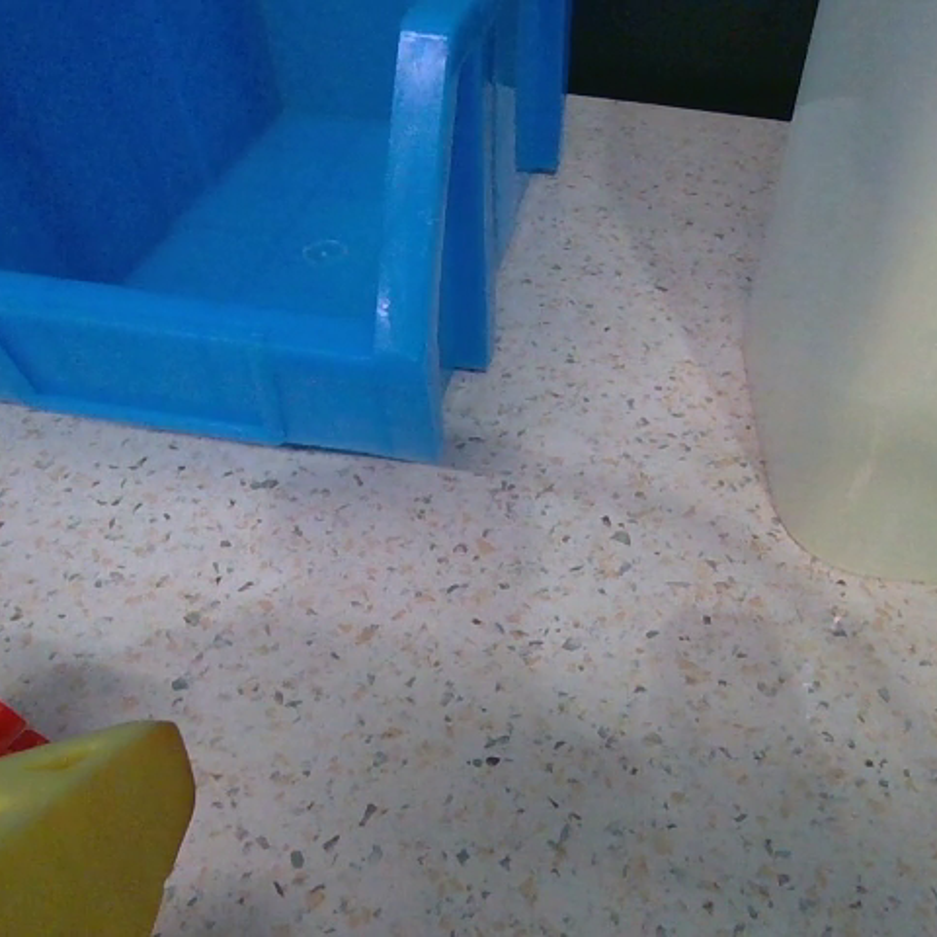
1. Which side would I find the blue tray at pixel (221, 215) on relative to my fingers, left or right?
For the blue tray at pixel (221, 215), it's left.
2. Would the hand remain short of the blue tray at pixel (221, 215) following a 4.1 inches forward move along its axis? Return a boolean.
true
